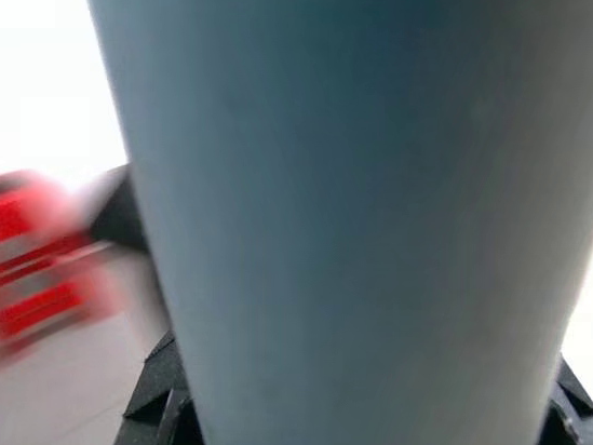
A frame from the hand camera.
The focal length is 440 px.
distance from camera to point [160, 26] = 4.1 cm
point [583, 150] depth from viewpoint = 4.4 cm
camera depth of point [454, 153] = 4.1 cm
